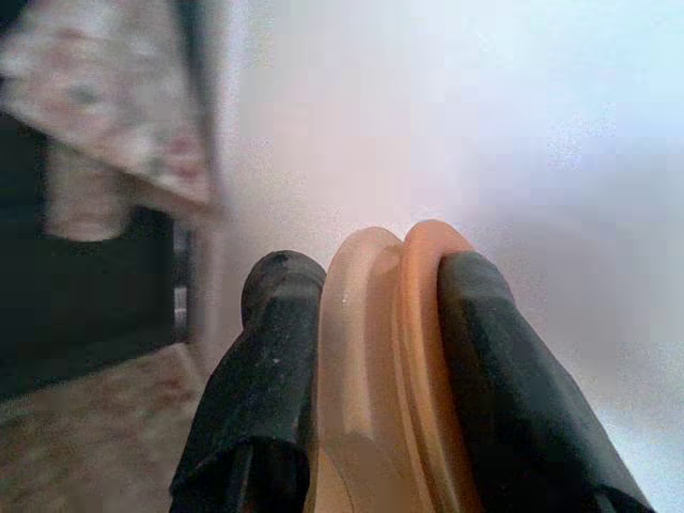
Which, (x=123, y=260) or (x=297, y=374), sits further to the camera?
(x=123, y=260)

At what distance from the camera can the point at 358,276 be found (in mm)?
84

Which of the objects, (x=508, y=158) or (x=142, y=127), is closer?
(x=508, y=158)

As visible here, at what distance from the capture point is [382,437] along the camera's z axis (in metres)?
0.062

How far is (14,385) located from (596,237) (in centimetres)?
102.9

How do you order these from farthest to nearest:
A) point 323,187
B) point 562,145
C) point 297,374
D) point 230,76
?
point 230,76
point 323,187
point 562,145
point 297,374

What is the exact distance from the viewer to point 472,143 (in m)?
0.289

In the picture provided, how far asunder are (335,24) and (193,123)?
0.258 meters

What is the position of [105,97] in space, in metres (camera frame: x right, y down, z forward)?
(-0.263, -0.172, 0.467)

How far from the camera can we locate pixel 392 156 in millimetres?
353

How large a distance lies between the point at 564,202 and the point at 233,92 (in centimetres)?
45.5

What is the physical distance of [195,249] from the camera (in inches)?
32.40

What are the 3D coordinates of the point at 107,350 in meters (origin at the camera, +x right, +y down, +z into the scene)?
(-0.496, 0.196, 0.889)

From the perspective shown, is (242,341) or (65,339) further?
(65,339)

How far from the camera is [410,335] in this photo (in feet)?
0.222

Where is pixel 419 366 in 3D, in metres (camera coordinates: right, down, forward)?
(0.011, 0.017, 0.065)

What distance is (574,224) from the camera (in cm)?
24.7

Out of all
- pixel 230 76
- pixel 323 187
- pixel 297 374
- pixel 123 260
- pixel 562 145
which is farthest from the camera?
pixel 123 260

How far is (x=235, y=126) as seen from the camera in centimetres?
58.0

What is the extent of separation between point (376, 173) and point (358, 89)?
73 millimetres

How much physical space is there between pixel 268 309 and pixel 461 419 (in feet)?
0.113

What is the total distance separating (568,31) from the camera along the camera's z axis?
22.7cm

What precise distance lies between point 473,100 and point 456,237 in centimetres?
20.9
